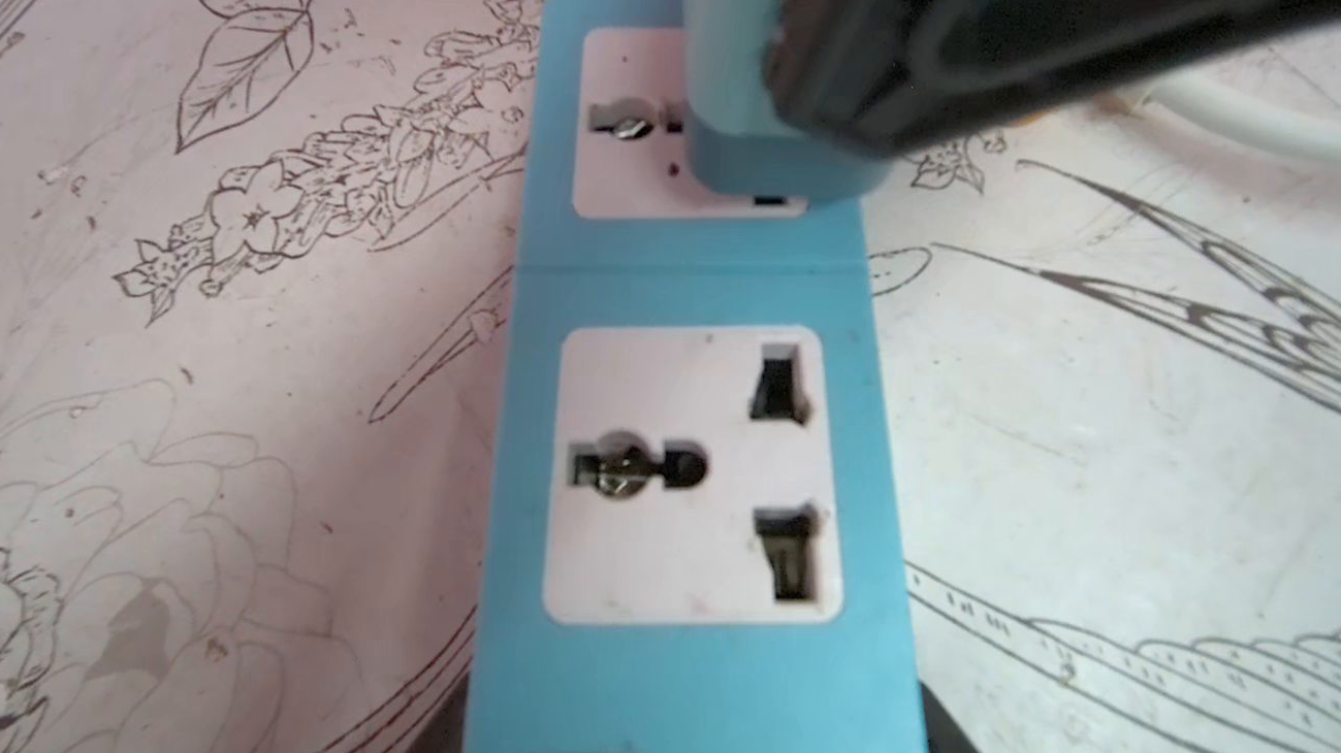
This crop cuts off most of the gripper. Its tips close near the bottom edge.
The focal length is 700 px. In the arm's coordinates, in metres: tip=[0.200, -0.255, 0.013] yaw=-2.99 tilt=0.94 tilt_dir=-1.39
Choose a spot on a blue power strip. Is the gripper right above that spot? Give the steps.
Blue power strip: at (681, 682)
Going straight down, the gripper lands at: (700, 714)
Gap right in the picture: about -0.001 m
Gap up in the picture: about 0.003 m
Picture right, in the arm's axes = (cos(yaw), sin(yaw)) = (cos(-2.99), sin(-2.99)) = (-0.989, -0.151)
Picture up, in the arm's axes = (-sin(yaw), cos(yaw)) = (0.151, -0.989)
Move = gap right * picture right + gap up * picture up = -0.001 * (-0.989, -0.151) + 0.003 * (0.151, -0.989) = (0.001, -0.003) m
Goal = tip + move = (0.200, -0.255) + (0.001, -0.003) = (0.201, -0.258) m
Length of the move = sqrt(0.001^2 + (-0.003)^2) = 0.003 m
Lined up (within 0.02 m)? 0.003 < 0.02, so yes
